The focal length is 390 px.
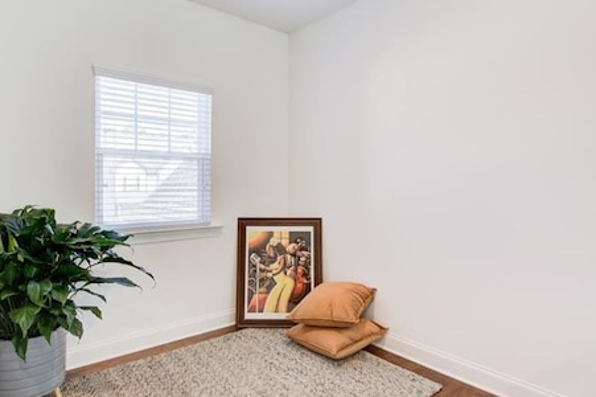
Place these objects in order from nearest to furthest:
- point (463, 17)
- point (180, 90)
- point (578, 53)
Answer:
1. point (578, 53)
2. point (463, 17)
3. point (180, 90)

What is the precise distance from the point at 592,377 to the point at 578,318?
0.28 m

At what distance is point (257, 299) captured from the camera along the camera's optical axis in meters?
3.33

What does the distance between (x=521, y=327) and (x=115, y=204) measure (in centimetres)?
266

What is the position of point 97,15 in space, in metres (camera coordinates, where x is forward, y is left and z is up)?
(2.60, 1.38, 1.26)

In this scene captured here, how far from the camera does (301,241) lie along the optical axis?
345 centimetres

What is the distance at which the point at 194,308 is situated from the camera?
3.20 m

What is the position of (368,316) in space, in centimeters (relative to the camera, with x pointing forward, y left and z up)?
(308, -53, -90)

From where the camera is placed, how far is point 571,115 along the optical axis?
205cm

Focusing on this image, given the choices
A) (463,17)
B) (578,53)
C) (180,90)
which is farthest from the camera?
(180,90)

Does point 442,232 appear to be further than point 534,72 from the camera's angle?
Yes

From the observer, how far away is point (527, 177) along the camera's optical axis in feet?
7.30

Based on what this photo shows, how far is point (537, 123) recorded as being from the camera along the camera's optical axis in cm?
217

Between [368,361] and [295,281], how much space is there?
913 mm

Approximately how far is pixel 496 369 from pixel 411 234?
0.92 m

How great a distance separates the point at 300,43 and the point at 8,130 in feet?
8.04

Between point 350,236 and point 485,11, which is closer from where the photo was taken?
point 485,11

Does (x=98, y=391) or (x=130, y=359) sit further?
(x=130, y=359)

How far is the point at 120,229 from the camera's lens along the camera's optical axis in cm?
277

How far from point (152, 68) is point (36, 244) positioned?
5.11 ft

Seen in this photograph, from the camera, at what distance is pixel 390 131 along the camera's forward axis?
9.57 feet

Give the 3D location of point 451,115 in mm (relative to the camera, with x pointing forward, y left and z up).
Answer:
(2552, -990, 540)

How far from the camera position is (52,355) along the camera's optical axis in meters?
2.06
